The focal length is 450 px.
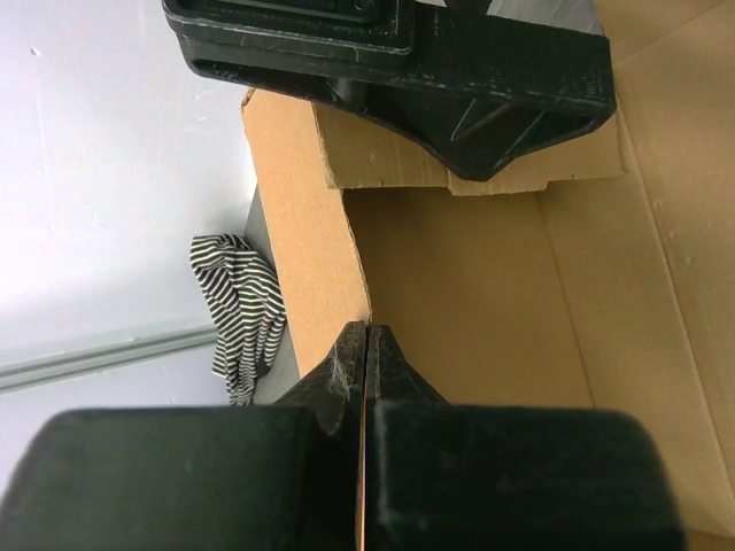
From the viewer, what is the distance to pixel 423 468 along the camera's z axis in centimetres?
3.2

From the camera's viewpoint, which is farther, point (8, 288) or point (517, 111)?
point (8, 288)

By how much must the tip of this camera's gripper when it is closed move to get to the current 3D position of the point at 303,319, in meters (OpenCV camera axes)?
(-0.024, 0.000, 0.033)

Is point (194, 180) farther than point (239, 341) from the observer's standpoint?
No

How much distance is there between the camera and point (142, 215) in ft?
1.91

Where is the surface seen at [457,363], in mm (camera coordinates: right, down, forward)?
(44, 43, 224)

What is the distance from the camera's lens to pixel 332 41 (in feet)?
0.30

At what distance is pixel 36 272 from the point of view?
1.858ft

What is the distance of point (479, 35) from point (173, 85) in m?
0.47

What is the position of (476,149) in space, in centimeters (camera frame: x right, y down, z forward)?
(3.7, -4.4, 15.3)

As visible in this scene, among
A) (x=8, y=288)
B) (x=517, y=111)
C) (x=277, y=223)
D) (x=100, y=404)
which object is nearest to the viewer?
(x=517, y=111)

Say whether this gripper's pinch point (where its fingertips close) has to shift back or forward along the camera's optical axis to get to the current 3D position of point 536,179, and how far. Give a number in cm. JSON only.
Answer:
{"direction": "forward", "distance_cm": 5.5}

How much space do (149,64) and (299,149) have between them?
394mm

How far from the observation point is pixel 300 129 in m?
0.15

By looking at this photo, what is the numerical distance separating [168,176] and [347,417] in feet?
1.86

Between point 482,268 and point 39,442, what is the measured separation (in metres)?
0.23

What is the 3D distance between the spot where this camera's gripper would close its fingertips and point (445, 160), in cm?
6.6

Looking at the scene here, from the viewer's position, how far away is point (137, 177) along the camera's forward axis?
53.8 cm

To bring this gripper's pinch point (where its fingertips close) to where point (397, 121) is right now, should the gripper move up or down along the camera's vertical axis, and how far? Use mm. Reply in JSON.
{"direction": "up", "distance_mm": 64}

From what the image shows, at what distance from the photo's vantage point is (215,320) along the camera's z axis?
65.9cm

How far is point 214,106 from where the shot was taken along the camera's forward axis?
52.1 centimetres

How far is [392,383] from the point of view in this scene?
0.09 metres

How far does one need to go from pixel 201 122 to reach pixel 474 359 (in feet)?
1.47

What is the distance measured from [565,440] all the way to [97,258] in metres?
0.68

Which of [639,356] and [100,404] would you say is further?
[100,404]

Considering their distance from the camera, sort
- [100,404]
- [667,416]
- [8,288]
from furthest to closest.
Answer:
[100,404]
[8,288]
[667,416]

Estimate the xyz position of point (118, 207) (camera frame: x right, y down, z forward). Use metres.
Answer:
(-0.311, -0.088, 0.556)
